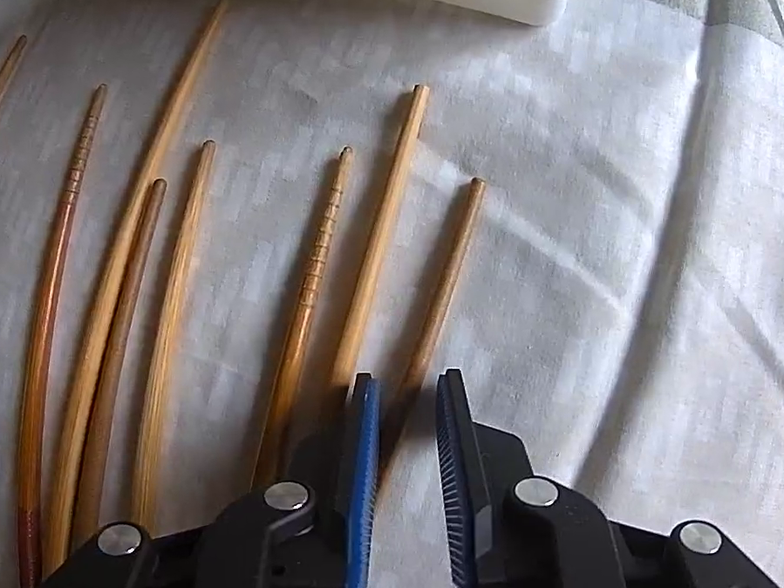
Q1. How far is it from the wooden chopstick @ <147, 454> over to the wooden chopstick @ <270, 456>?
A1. Around 1.5 inches, point to point.

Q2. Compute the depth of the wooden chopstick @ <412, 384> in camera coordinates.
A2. Around 5.1 inches.

